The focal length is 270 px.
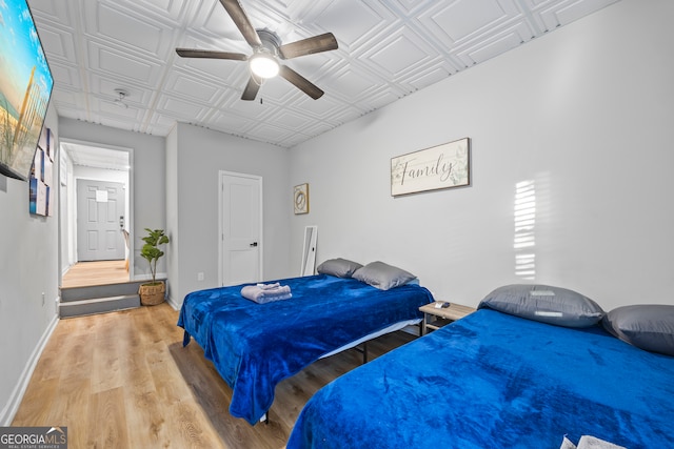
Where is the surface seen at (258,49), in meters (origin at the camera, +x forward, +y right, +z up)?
(2.03, -0.59, 1.31)

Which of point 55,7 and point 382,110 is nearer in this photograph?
point 55,7

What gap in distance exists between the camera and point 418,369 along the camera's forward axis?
1272 mm

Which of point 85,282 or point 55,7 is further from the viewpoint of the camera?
point 85,282

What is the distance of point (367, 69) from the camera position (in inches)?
108

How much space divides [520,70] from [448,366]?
101 inches

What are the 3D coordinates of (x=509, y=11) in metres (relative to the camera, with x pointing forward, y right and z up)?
(2.04, 1.29, 1.61)

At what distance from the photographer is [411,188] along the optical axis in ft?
10.5

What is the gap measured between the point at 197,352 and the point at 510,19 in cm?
406

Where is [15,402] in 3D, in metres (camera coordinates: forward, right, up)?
(1.87, -2.22, -1.23)

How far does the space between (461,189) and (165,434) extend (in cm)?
309

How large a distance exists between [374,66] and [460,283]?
7.74 feet

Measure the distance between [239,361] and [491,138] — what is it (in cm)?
283

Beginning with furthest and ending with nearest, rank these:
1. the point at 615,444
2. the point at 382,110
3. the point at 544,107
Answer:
the point at 382,110 → the point at 544,107 → the point at 615,444

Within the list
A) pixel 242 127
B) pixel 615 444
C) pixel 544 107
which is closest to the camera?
pixel 615 444

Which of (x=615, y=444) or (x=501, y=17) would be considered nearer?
(x=615, y=444)

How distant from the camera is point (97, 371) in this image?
93.8 inches

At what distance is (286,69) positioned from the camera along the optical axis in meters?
2.24

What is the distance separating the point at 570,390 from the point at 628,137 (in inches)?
73.0

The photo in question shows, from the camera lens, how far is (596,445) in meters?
0.77

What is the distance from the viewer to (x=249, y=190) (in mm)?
4805

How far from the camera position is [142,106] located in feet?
11.8

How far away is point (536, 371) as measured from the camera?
4.13 feet
